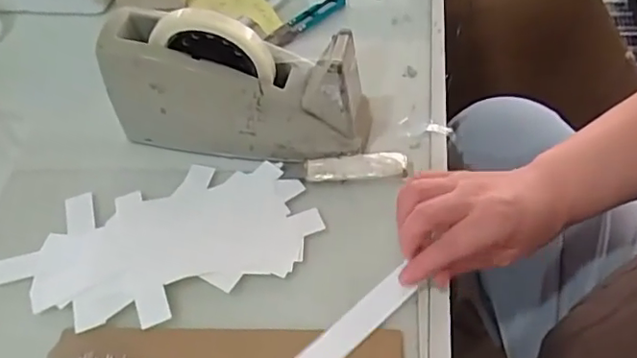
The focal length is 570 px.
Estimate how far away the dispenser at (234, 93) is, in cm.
46.7
